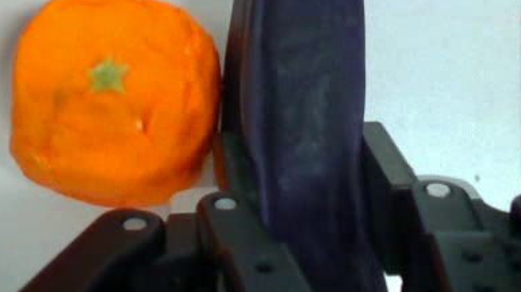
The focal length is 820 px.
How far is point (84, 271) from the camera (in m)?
0.131
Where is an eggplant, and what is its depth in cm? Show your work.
Pixel: (307, 68)
Edges: (231, 30), (365, 27)
Apparent size = √((365 - 231)² + (30 - 27)²) = 134 px
Real size ≈ 3.2 cm
Depth = focal length · real size / apparent size = 820 · 3.2 / 134 = 19.6 cm
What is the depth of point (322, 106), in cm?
18.2
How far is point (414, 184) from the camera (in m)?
0.156
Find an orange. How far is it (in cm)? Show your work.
Pixel: (117, 96)
Edges: (12, 75), (214, 122)
Apparent size = √((214 - 12)² + (122 - 75)²) = 207 px
Real size ≈ 5.1 cm
Depth = focal length · real size / apparent size = 820 · 5.1 / 207 = 20.2 cm
